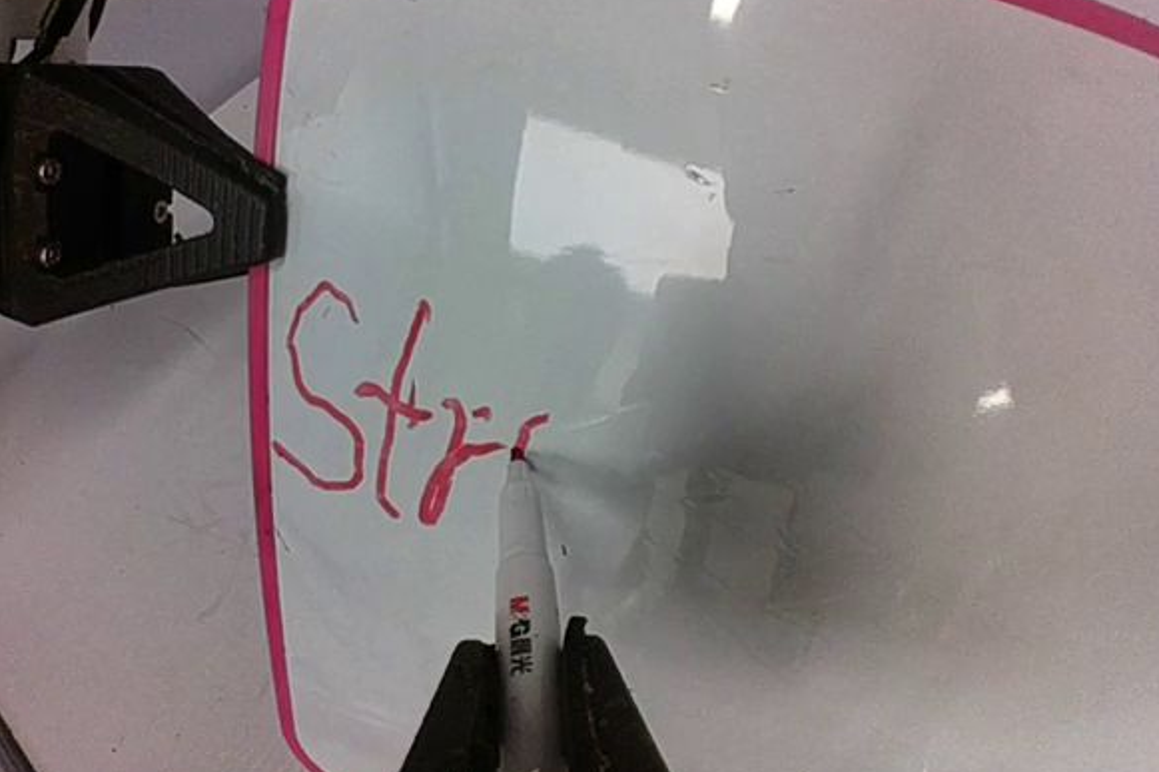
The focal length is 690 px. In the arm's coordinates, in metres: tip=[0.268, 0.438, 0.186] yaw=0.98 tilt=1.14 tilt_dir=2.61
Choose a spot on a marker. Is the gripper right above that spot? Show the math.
Marker: at (523, 577)
Going straight down, the gripper lands at: (592, 740)
Gap right in the image ≈ -0.002 m
Gap up in the image ≈ 0.012 m
Image right, in the arm's axes = (cos(yaw), sin(yaw)) = (cos(0.98), sin(0.98)) = (0.557, 0.830)
Image up, in the arm's axes = (-sin(yaw), cos(yaw)) = (-0.830, 0.557)
Move = gap right × image right + gap up × image up = -0.002 × (0.557, 0.830) + 0.012 × (-0.830, 0.557) = (-0.011, 0.005) m
Target = tip + move = (0.268, 0.438) + (-0.011, 0.005) = (0.257, 0.443) m
Length of the move = √((-0.011)² + 0.005²) = 0.012 m
Lined up (within 0.02 m)? 0.012 < 0.02, so yes
